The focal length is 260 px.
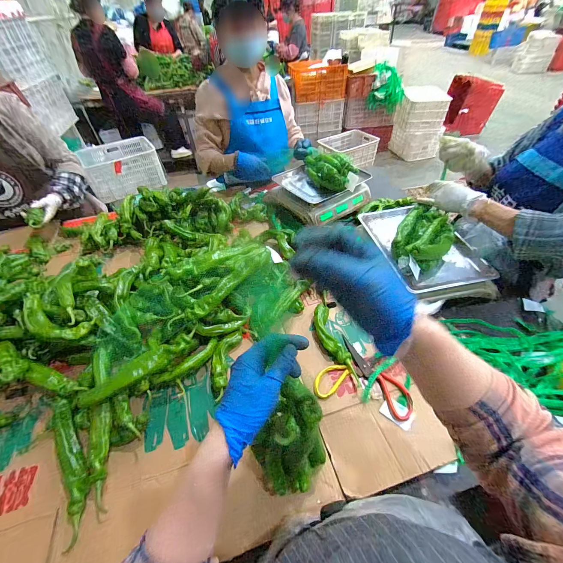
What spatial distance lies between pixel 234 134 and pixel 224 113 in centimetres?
7.8

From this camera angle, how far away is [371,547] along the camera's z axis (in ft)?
0.806

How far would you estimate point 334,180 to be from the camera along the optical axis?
2.896ft

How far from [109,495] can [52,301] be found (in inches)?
17.44

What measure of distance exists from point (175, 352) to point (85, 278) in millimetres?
368

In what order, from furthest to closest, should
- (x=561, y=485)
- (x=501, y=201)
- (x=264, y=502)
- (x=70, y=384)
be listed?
(x=501, y=201), (x=70, y=384), (x=264, y=502), (x=561, y=485)

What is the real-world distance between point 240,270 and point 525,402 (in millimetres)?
540

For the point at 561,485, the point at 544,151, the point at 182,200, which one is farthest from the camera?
the point at 182,200

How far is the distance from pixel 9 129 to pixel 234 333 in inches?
45.07

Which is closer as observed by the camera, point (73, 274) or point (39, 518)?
point (39, 518)

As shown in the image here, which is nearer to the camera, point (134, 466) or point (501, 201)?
point (134, 466)

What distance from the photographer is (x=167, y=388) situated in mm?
600

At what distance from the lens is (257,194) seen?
1172 mm

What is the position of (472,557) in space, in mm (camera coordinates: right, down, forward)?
(158, 228, 215)

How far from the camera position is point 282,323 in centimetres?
71.8

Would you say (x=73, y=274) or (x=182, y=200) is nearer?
(x=73, y=274)

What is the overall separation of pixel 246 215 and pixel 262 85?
53.1 centimetres

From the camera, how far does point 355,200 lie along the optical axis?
1014 mm

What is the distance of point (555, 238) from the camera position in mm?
589

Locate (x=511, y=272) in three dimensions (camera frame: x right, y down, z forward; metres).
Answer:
(0.670, -0.026, 0.757)

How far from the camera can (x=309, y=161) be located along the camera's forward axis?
0.998 metres

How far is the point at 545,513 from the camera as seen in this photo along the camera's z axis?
0.213 meters

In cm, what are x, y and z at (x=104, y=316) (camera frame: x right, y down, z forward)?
(-42.4, 8.5, 62.1)
